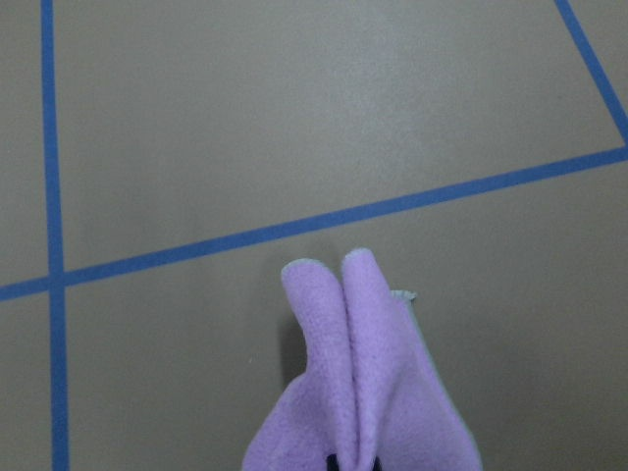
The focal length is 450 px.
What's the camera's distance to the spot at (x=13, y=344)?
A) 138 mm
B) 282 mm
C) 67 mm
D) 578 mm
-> B
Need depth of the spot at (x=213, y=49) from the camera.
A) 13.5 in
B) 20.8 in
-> A
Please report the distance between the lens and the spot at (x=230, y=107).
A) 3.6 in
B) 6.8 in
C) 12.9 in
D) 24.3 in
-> C
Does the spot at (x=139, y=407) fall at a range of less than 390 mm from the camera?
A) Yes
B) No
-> A
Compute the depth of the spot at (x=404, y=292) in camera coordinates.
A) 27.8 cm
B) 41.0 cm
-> A
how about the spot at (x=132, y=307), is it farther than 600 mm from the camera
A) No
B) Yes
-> A
